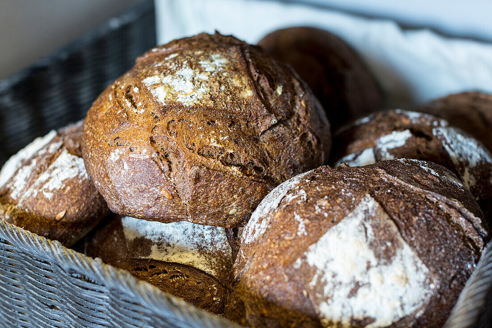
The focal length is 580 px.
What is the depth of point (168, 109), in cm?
55.5
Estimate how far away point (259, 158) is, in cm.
56.6
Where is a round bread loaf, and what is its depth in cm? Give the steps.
Position in the image: (358, 248)
Edges: (235, 275), (481, 220)
Apparent size = √((481 − 235)² + (275 − 220)²) = 252 px
Real size ≈ 21.0 cm
Depth = focal length × real size ÷ apparent size = 580 × 21.0 ÷ 252 = 48.3 cm
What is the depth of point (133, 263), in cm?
60.8
